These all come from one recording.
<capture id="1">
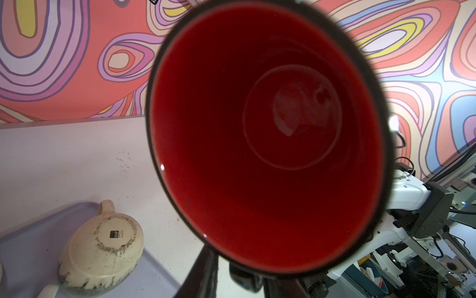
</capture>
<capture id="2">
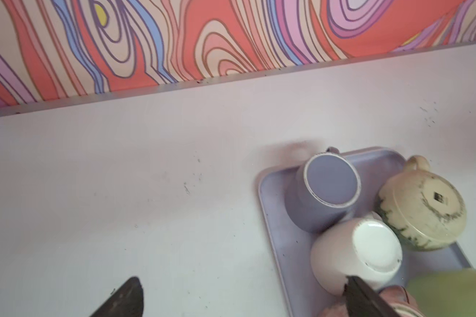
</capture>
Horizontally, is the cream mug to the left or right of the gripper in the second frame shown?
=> Right
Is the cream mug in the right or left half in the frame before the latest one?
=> Left
